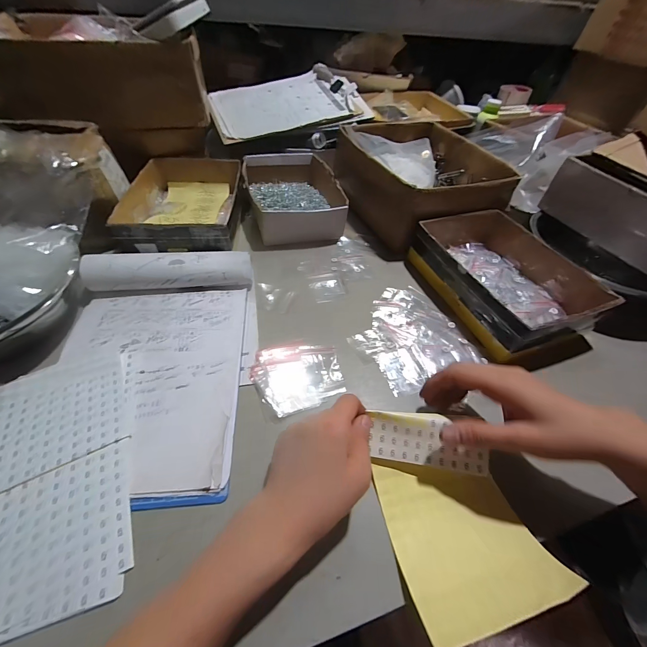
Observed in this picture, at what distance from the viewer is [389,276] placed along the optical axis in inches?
19.63

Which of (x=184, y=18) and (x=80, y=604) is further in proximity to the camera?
(x=184, y=18)

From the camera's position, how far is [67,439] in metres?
0.28

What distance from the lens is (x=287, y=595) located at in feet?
0.76

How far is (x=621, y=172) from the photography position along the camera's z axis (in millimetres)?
465

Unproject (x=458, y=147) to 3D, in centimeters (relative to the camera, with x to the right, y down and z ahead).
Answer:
(30.1, -39.2, 64.9)

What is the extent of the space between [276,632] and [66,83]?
30.92 inches

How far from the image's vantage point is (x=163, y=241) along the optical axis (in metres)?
0.44

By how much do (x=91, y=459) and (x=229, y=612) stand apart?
0.19 meters

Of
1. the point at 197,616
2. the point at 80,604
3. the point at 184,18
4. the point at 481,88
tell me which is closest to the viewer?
the point at 197,616

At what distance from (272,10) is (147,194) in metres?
0.54

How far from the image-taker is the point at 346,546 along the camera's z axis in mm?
257

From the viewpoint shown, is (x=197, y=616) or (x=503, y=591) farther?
(x=503, y=591)

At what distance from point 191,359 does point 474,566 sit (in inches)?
13.69

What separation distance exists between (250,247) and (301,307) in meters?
0.17

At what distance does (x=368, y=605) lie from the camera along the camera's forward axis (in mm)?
234

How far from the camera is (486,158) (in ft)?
1.93

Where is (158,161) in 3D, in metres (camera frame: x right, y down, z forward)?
(-0.329, -0.323, 0.581)

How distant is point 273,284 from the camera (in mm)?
455

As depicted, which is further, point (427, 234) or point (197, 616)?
point (427, 234)

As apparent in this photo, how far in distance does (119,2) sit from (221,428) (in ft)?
2.87

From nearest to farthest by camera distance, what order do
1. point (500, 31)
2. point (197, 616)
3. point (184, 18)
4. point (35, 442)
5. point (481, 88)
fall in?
point (197, 616)
point (35, 442)
point (184, 18)
point (500, 31)
point (481, 88)

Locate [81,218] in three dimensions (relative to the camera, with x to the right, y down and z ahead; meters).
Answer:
(-0.320, -0.139, 0.385)
